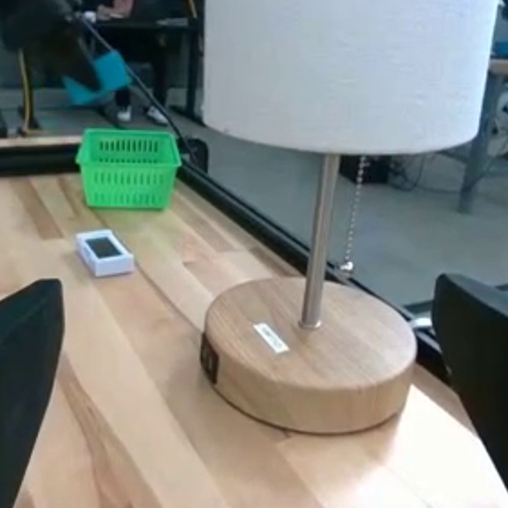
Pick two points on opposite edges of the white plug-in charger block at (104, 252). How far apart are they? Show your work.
Actual size: about 4.0 cm
Edges: (82, 256), (127, 249)
Size in pixels = sqrt((127 - 82)^2 + (256 - 249)^2) = 46 px
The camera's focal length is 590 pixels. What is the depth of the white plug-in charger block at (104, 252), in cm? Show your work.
Depth = focal length * actual size / size in pixels = 590 * 4.0 / 46 = 51.3 cm
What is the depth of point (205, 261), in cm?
55.3
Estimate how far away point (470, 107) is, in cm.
29.4
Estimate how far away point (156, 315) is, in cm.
45.6
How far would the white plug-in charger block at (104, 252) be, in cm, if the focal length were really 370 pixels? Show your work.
Depth = focal length * actual size / size in pixels = 370 * 4.0 / 46 = 32.2 cm
